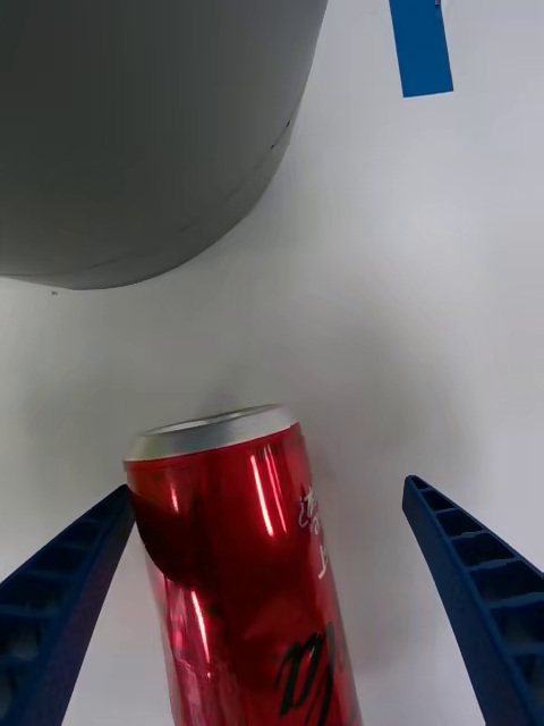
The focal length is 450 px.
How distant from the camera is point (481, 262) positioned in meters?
0.163

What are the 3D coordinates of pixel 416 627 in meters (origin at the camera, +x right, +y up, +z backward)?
(0.052, -0.095, -0.158)

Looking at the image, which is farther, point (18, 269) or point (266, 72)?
point (18, 269)

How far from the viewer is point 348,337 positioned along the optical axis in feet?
0.531

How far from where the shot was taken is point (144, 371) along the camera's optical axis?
16.1 centimetres

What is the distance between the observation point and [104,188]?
86 mm

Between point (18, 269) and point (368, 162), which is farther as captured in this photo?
point (368, 162)

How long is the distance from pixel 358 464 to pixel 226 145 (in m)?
0.112

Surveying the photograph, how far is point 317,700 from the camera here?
110mm

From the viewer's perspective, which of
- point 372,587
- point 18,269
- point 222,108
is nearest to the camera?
point 222,108

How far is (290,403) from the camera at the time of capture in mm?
161

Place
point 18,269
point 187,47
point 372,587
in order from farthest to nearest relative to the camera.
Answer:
point 372,587, point 18,269, point 187,47

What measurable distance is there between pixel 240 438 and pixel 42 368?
0.093 meters

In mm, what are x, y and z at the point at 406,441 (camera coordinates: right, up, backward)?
(49, -28, -160)

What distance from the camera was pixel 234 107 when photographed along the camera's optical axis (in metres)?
0.093

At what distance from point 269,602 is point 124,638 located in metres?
0.082

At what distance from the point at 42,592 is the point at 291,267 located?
123 mm

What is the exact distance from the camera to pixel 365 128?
16.5cm

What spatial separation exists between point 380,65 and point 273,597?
18.4cm

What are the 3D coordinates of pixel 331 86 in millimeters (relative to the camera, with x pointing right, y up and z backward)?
(23, 104, -166)

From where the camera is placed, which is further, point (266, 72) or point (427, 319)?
point (427, 319)

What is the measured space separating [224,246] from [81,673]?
16.1cm

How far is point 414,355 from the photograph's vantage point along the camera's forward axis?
162 millimetres
